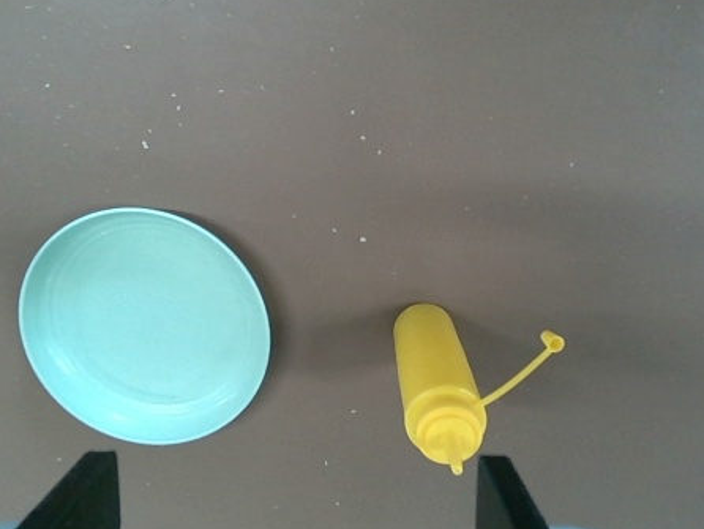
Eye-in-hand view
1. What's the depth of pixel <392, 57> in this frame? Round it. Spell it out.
forty-three centimetres
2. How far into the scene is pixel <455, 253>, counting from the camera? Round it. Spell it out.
forty-seven centimetres
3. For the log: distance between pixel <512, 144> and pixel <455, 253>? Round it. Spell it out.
nine centimetres
